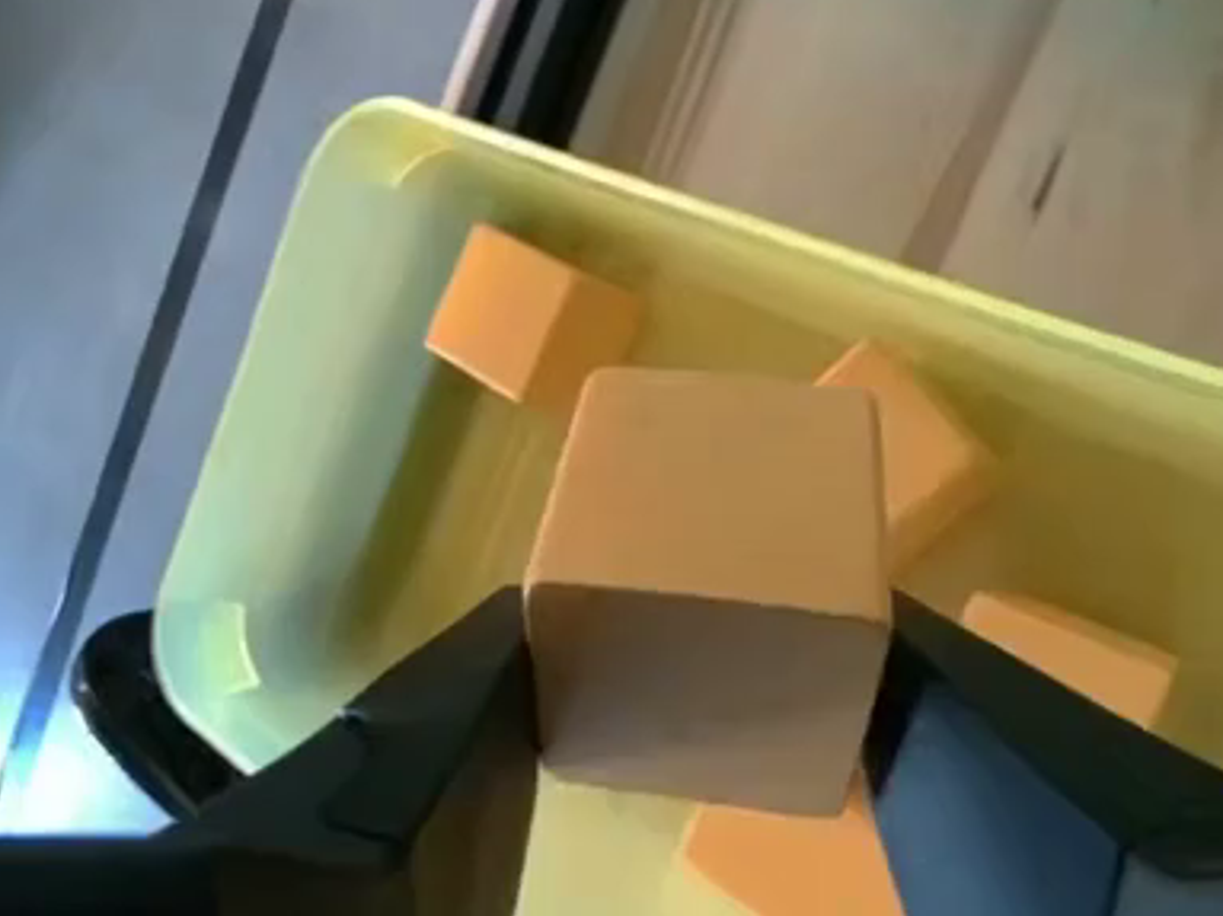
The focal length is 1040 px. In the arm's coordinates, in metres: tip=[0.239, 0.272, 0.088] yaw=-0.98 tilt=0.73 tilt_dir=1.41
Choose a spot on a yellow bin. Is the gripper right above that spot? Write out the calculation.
Yellow bin: pixel (336, 384)
Going straight down, the gripper lands at: (709, 639)
Gap right in the picture ≈ -0.113 m
Gap up in the picture ≈ 0.048 m
Picture right, in the arm's axes = (cos(yaw), sin(yaw)) = (cos(-0.98), sin(-0.98)) = (0.557, -0.830)
Picture up, in the arm's axes = (-sin(yaw), cos(yaw)) = (0.830, 0.557)
Move = gap right × picture right + gap up × picture up = -0.113 × (0.557, -0.830) + 0.048 × (0.830, 0.557) = (-0.023, 0.121) m
New position = tip + move = (0.239, 0.272) + (-0.023, 0.121) = (0.216, 0.393) m
Distance to move = √((-0.023)² + 0.121²) = 0.123 m
Lined up (within 0.02 m)? 0.123 ≥ 0.02, so no
